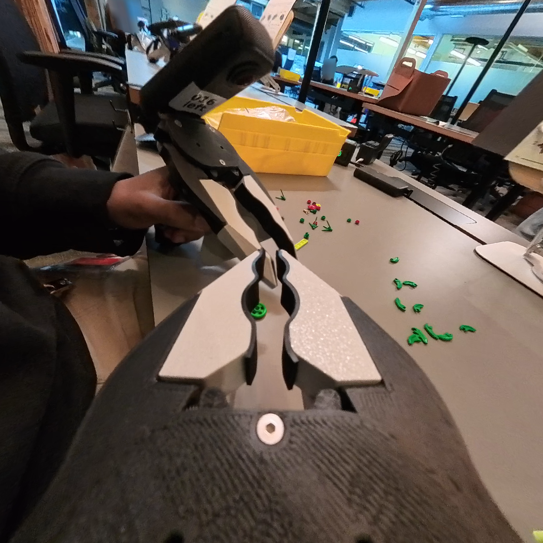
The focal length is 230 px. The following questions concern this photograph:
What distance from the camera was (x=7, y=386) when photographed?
0.111 m

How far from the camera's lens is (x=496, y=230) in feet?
1.716

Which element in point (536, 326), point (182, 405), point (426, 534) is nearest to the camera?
point (426, 534)

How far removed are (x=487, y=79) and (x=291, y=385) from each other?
716.4 centimetres

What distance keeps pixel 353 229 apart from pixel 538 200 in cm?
397.7

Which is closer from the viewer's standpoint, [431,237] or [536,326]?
[536,326]

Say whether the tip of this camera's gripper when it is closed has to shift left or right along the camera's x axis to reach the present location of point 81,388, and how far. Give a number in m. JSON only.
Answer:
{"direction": "left", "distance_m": 0.124}

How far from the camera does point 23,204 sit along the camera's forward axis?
19.3 centimetres

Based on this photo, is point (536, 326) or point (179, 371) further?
point (536, 326)

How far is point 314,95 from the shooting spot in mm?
2664

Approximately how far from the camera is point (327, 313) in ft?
0.281

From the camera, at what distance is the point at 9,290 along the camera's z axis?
0.463 ft

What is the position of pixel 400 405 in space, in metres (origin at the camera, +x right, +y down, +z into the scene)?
(0.033, 0.034, 0.058)

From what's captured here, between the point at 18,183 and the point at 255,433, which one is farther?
the point at 18,183

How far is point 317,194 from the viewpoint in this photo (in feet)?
1.537

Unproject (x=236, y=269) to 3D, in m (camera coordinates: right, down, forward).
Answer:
(-0.017, -0.001, 0.110)

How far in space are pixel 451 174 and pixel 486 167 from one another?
0.194m

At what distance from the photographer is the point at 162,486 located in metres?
0.042

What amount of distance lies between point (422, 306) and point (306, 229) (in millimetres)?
186

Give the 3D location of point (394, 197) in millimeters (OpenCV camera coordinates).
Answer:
(296, -177, 547)

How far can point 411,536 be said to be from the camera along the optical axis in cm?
3.7

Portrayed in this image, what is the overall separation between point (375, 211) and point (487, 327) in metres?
0.276

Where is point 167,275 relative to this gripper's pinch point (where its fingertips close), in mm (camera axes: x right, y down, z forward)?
(-106, 19, 80)

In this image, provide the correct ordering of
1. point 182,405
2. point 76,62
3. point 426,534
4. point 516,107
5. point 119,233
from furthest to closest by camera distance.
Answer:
1. point 76,62
2. point 516,107
3. point 119,233
4. point 182,405
5. point 426,534

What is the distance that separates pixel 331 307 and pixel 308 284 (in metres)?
0.017

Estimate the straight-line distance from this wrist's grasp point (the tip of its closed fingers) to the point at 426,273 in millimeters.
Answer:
286

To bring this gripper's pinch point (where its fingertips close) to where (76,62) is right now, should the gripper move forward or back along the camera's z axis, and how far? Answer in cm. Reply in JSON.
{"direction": "forward", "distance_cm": 50.8}
